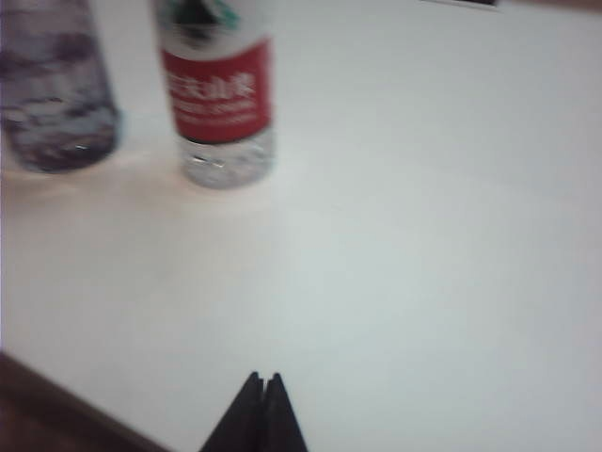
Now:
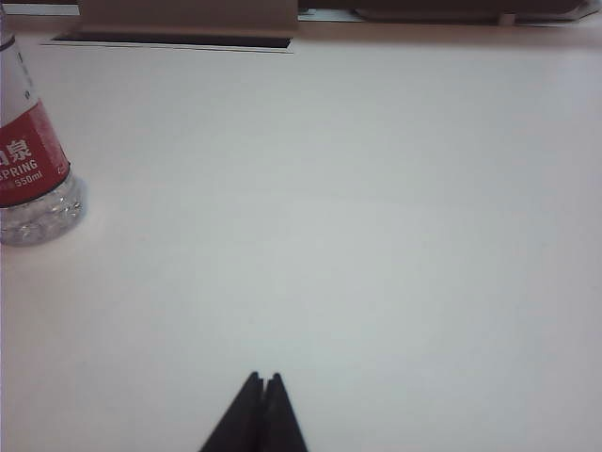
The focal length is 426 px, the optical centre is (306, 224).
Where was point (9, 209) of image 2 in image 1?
[210, 147]
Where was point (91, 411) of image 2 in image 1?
hidden
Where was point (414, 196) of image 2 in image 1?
out of view
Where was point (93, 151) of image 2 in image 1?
[277, 95]
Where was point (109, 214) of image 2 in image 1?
[296, 172]
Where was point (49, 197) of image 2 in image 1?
[250, 142]
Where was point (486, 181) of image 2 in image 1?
out of view
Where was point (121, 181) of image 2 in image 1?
[308, 136]
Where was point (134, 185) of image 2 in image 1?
[321, 145]
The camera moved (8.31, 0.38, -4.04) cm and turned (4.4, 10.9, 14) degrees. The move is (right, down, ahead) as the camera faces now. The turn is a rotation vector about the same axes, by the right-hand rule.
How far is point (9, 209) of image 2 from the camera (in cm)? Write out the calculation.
Match in image 1: (210, 147)
Lens distortion: small
Without the rotation = (210, 147) rotated by (-4.4, -10.9, -14) degrees = (109, 213)
Disparity in x = 109 - 9 = 100 px
Pixels from centre = 109 - 306 = -197 px
Depth = (focal length * move right - pixels from centre * move ahead) / disparity = (426 * 8.31 - (-197) * (-4.04)) / 100 = (3540.06 - 795.88) / 100 = 2744.18 / 100 = 27.4 cm
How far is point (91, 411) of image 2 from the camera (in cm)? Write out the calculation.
Match in image 1: hidden, so can't triangulate
Depth by eye ~ 20.8 cm
